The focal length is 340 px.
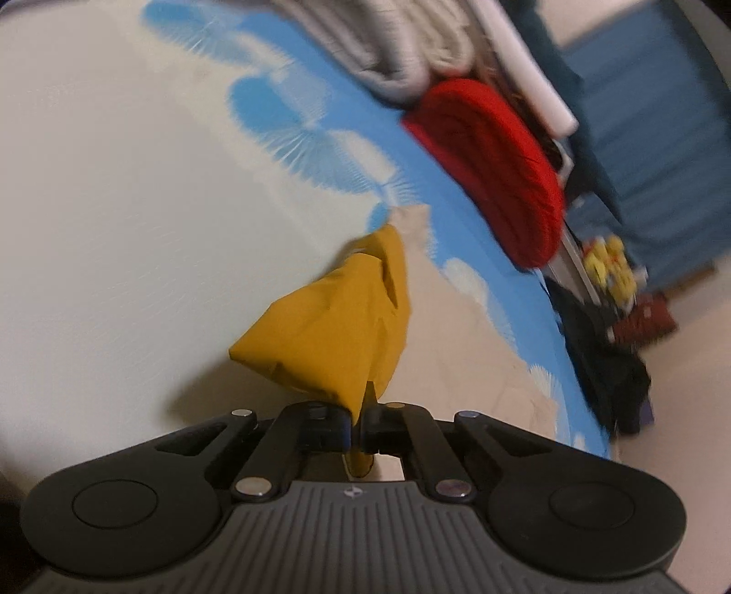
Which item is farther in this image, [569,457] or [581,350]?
[581,350]

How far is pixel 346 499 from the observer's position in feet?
0.188

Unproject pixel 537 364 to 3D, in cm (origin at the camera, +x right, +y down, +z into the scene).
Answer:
(43.1, 14.5, 71.9)

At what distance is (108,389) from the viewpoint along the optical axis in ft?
0.548

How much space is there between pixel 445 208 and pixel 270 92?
441mm

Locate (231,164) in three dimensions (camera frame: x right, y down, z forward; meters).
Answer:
(-0.139, -0.154, 0.333)

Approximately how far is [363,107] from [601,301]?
4.763 ft

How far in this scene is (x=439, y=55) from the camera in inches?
27.27

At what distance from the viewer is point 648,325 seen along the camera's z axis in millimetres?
1232

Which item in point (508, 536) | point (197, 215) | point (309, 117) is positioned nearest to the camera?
point (508, 536)

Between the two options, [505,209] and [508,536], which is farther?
[505,209]

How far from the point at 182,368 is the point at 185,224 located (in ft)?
0.422

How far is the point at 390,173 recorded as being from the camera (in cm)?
59.8

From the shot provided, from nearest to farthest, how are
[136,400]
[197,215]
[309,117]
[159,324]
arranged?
1. [136,400]
2. [159,324]
3. [197,215]
4. [309,117]

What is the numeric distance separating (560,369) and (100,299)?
1032mm

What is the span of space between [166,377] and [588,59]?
2266mm

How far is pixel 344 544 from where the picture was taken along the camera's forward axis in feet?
0.148

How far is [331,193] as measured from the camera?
43.8cm

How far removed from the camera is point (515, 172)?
0.751 m

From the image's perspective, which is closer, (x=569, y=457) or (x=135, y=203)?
(x=569, y=457)

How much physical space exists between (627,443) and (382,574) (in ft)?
6.221

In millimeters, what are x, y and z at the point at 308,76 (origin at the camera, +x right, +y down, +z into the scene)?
(-100, -459, 570)

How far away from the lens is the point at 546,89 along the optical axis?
69.3cm
